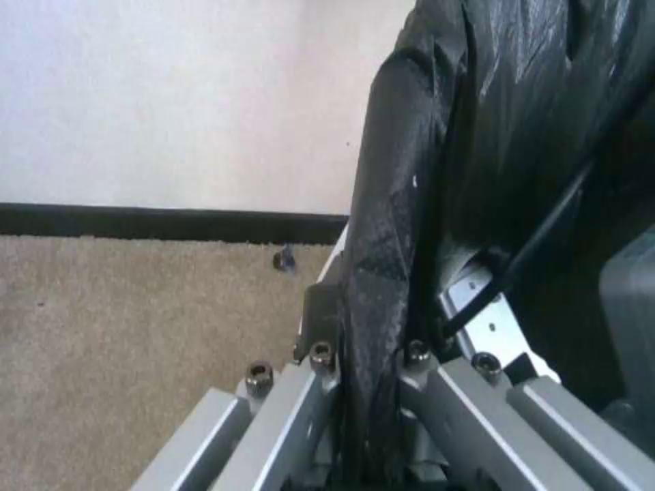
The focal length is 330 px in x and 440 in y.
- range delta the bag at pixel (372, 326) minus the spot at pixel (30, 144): -0.365 m
